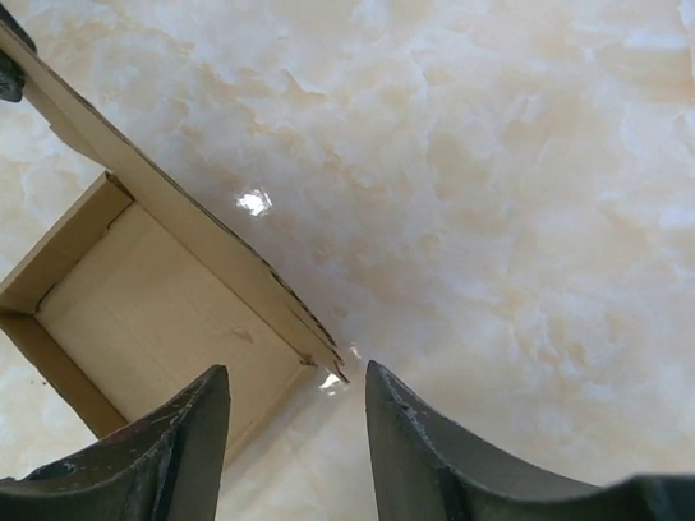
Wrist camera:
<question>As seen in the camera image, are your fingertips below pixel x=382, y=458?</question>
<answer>No.</answer>
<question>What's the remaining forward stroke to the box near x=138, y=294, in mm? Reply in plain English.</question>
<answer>The forward distance from the fingertips along the tool axis to the box near x=138, y=294 is 83 millimetres.</answer>
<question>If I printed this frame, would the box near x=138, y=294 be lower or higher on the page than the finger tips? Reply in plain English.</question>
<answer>The box near x=138, y=294 is higher in the frame.</answer>
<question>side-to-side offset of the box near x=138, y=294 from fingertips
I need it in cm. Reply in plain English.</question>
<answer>To line the gripper up with the box near x=138, y=294, it needs to move 8.0 centimetres left.</answer>
